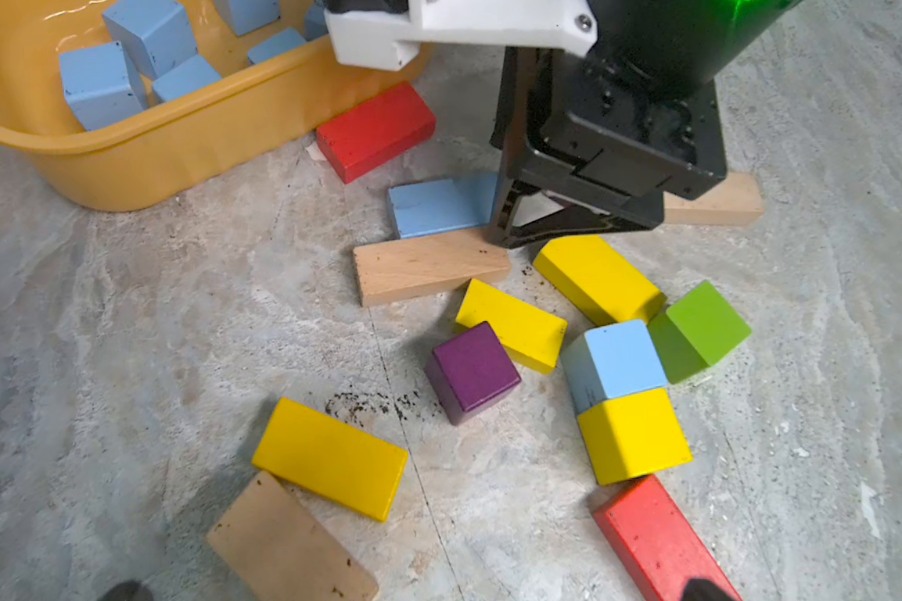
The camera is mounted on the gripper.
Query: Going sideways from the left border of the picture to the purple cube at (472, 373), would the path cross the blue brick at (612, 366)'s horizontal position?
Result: No
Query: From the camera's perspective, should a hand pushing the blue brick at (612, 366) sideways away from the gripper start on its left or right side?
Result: Left
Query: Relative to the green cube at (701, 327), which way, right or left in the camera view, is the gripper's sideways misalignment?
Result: Left
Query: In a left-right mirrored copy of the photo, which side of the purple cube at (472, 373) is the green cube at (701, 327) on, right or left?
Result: Left
